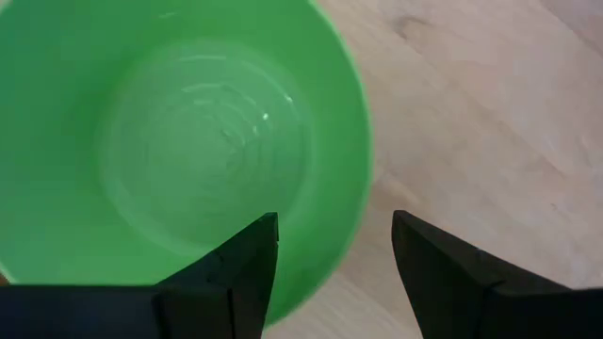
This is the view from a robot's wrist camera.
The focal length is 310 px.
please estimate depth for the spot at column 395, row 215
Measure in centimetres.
10.2 centimetres.

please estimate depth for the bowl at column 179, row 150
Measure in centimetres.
12.7 centimetres.

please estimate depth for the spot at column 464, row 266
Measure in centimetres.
6.5 centimetres.

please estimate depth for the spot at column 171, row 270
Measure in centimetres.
12.5 centimetres.

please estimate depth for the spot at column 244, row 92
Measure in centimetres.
12.5 centimetres.

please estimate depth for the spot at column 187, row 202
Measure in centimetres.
12.9 centimetres.

